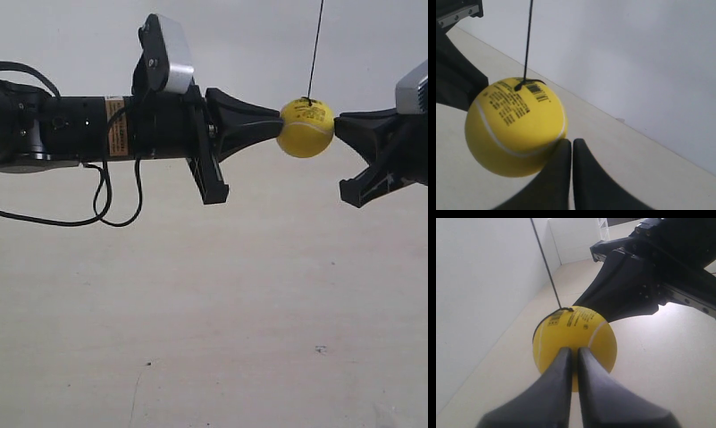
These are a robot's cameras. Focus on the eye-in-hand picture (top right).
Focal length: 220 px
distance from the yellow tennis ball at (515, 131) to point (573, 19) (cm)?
around 44.8 cm
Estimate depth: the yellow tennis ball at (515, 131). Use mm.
around 100 mm
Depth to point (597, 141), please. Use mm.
around 442 mm
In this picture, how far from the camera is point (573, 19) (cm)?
around 50.3 cm
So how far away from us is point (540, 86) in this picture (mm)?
around 120 mm
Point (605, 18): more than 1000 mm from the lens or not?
no
